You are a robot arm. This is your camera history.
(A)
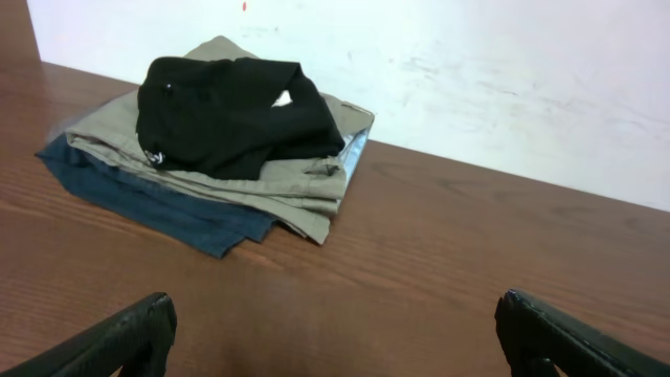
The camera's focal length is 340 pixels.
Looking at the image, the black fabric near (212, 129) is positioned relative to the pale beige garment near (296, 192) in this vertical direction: up.
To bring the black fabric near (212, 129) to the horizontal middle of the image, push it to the right.
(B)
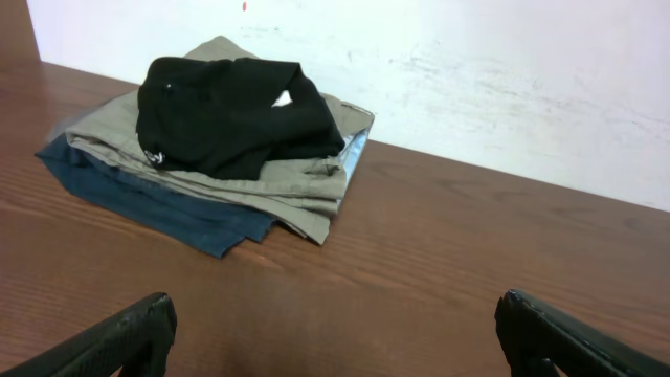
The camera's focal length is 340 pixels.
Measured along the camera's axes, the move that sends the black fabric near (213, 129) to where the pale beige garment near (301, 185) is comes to 8.6 cm to the right, 5.5 cm down and 0.2 cm forward.
